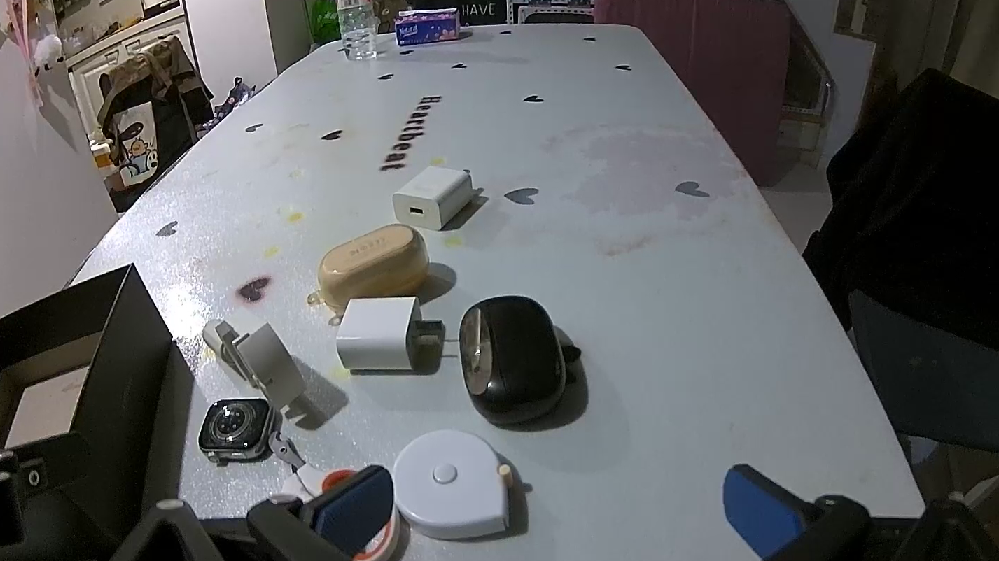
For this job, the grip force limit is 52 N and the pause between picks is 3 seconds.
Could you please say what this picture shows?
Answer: A gripper reaches over a long pale table with heart markings, where white chargers, small cases, a smartwatch body and other small items are laid out near an open black box.
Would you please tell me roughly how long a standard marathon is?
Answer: A standard marathon is about 42.2 kilometres long.
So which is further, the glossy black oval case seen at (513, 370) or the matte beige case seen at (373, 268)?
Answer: the matte beige case
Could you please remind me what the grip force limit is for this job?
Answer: The grip force limit is 52 N.
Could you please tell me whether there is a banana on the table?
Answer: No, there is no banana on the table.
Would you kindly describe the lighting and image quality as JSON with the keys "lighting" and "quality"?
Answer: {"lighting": "dim indoor light with some glare on the left of the table", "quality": "somewhat grainy"}
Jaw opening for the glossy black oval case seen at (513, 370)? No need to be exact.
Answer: 52 millimetres
